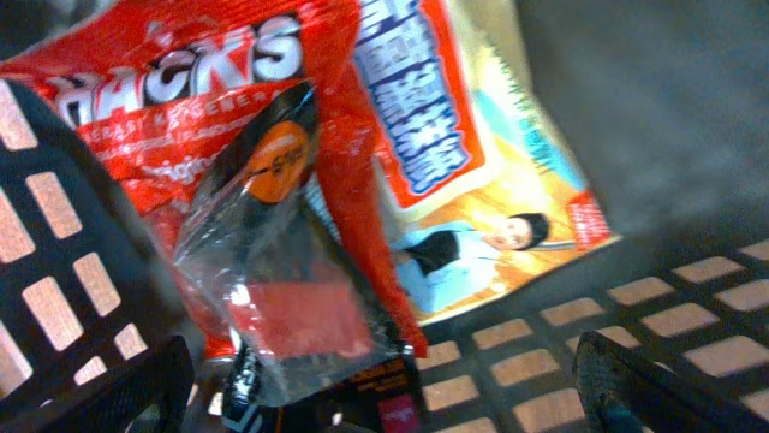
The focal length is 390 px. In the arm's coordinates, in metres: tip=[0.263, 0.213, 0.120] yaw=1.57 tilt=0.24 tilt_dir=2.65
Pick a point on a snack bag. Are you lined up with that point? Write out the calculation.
Snack bag: pixel (493, 217)
Going straight down, the gripper lands at: (368, 286)
Offset right in the picture: about 0.054 m
Offset up in the picture: about 0.017 m
Picture right, in the arm's axes = (cos(yaw), sin(yaw)) = (cos(1.57), sin(1.57)) = (0.001, 1.000)
Picture up, in the arm's axes = (-sin(yaw), cos(yaw)) = (-1.000, 0.001)
Move = offset right * picture right + offset up * picture up = 0.054 * (0.001, 1.000) + 0.017 * (-1.000, 0.001) = (-0.017, 0.054) m
Goal = tip + move = (0.263, 0.213) + (-0.017, 0.054) = (0.246, 0.267) m
Length of the move = sqrt((-0.017)^2 + 0.054^2) = 0.057 m
Lined up (within 0.02 m)? 0.057 >= 0.02, so no
